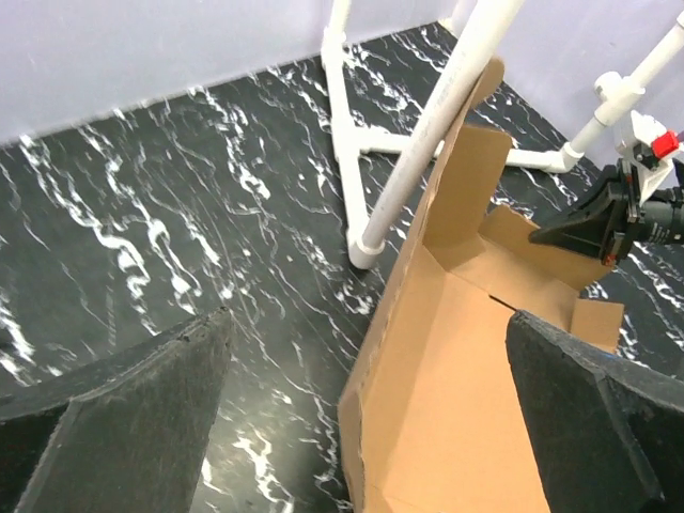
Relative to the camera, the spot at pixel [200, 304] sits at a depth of 0.494 m.
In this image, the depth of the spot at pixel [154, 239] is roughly 0.520 m.
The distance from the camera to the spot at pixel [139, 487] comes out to 0.094 m.
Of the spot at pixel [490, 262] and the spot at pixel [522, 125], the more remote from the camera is the spot at pixel [522, 125].
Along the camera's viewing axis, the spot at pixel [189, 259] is 0.518 m out.
